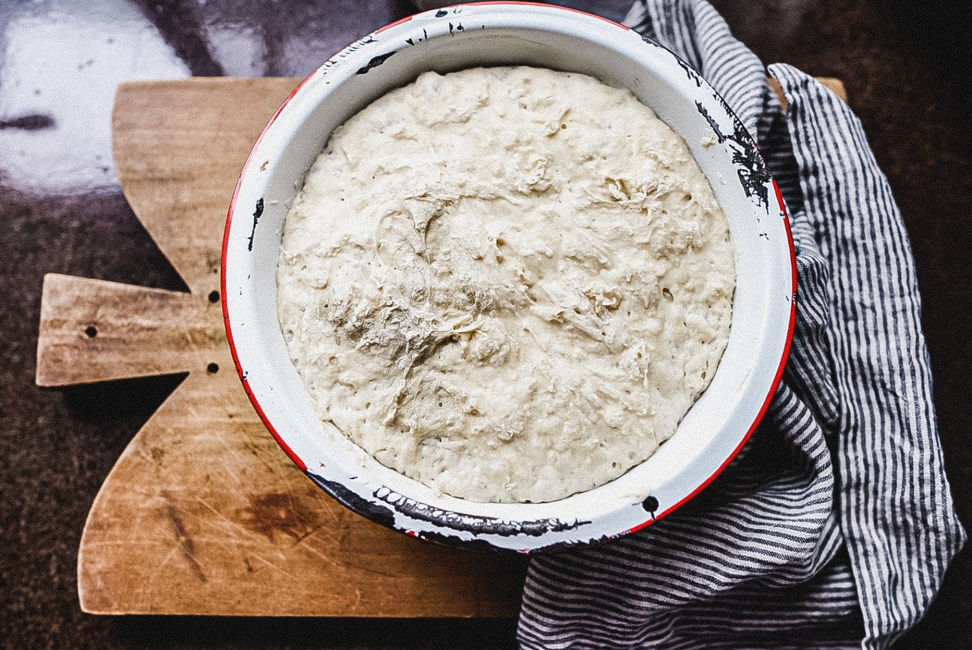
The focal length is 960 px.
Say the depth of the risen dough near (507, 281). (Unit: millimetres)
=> about 518 mm
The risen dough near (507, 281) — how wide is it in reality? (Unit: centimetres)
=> about 25.0 cm
